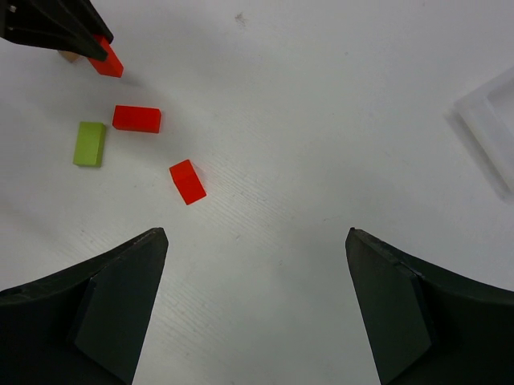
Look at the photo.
Prompt: Which side of the image should the lime green block at <88, 147> move toward to become horizontally centred?
Response: Right

Prompt: Is the lime green block at <88, 147> too big across to fit between gripper fingers set to 60 mm? Return a boolean.
Response: False

Prompt: Which is it in the photo: is the lime green block at <88, 147> up or down from the slanted red block at <111, 67>?
Response: Down

Prompt: which way would the slanted red block at <111, 67> have to go, left or right, to be in the middle of the frame horizontally?
Response: Right

